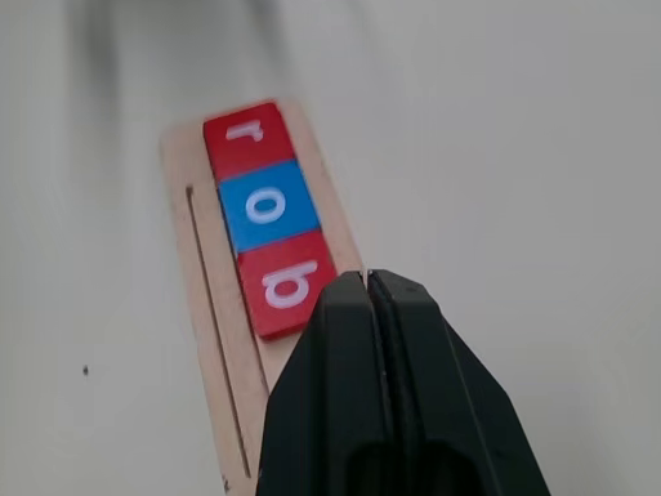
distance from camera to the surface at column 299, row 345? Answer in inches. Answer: Depth: 3.1 inches.
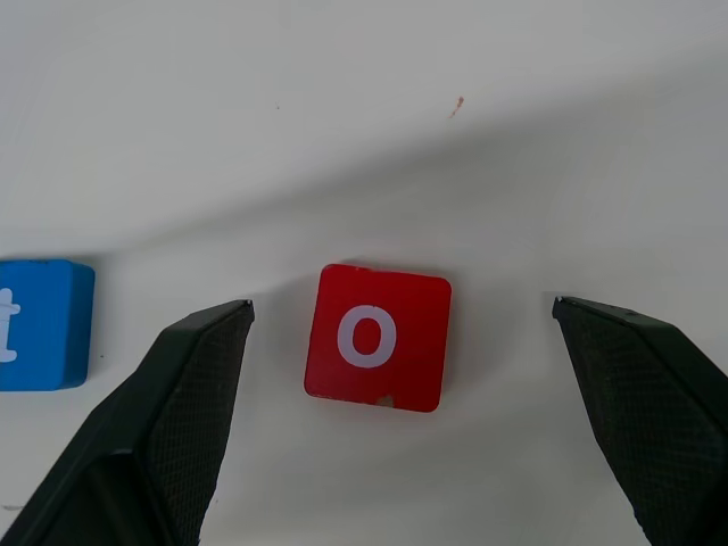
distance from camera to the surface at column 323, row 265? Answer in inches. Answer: Depth: 4.5 inches.
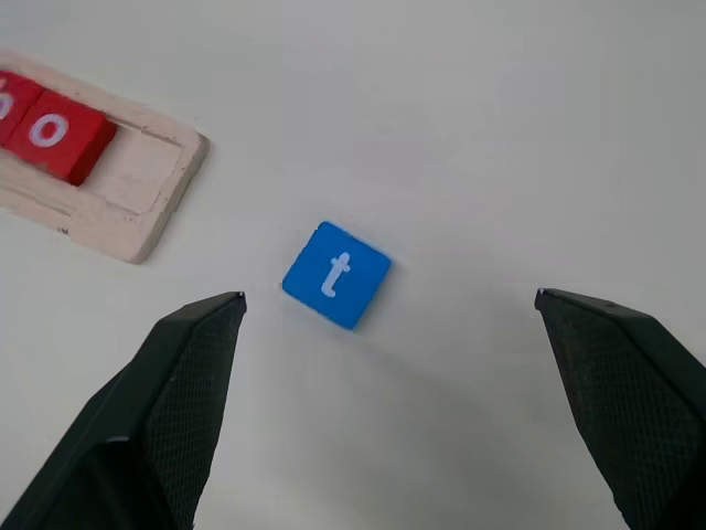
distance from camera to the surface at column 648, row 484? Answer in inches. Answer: Depth: 2.6 inches.
